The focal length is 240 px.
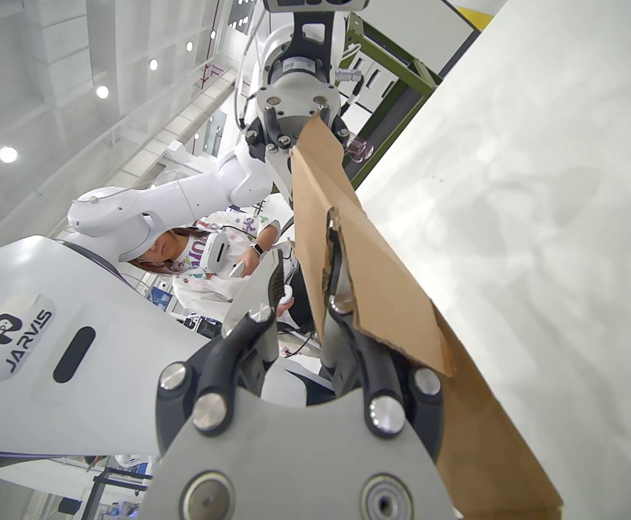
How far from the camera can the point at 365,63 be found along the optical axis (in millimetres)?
1287

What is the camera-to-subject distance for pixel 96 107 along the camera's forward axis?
373.9cm

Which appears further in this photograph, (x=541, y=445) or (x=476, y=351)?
(x=476, y=351)

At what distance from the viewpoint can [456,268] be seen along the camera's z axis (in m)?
0.290

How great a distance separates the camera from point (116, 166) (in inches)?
180.56

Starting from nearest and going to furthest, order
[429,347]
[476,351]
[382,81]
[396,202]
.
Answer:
1. [429,347]
2. [476,351]
3. [396,202]
4. [382,81]

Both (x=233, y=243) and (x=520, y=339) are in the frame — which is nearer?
(x=520, y=339)

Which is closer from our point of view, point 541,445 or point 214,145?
point 541,445

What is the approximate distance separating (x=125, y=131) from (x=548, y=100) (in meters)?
6.198

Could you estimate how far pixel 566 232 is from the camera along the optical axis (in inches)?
7.57

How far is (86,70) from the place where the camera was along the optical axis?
3.306 metres

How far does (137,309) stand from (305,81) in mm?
391

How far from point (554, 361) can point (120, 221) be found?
616mm

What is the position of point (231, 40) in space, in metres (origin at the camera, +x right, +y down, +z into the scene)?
(-1.916, -4.790, 5.308)

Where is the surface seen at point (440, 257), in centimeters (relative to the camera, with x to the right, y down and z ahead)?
(17.6, 2.0, 31.8)

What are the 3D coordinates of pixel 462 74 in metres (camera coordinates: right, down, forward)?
(0.251, -0.282, 0.374)

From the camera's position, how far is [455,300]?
0.911 ft

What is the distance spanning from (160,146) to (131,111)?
0.809 metres

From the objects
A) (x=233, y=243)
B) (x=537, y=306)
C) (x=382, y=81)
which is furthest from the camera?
(x=382, y=81)

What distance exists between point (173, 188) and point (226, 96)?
263.14 inches

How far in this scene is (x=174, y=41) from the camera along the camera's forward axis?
4500mm

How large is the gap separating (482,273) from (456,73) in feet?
1.176

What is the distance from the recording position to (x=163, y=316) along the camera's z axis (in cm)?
39.6
